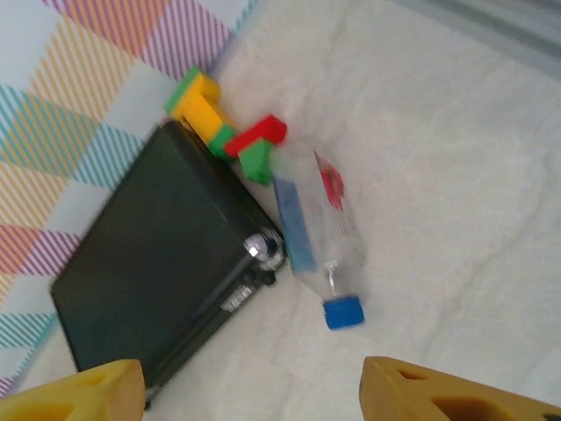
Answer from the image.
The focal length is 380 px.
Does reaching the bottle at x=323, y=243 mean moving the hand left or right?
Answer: right
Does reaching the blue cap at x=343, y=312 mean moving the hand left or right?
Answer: right
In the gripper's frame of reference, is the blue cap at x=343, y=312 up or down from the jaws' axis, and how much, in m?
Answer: 0.113 m down
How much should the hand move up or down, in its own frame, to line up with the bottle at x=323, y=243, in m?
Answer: 0.067 m down
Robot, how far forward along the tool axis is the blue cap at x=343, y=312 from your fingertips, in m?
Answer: 0.173 m
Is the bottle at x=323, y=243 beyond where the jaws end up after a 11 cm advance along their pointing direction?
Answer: yep
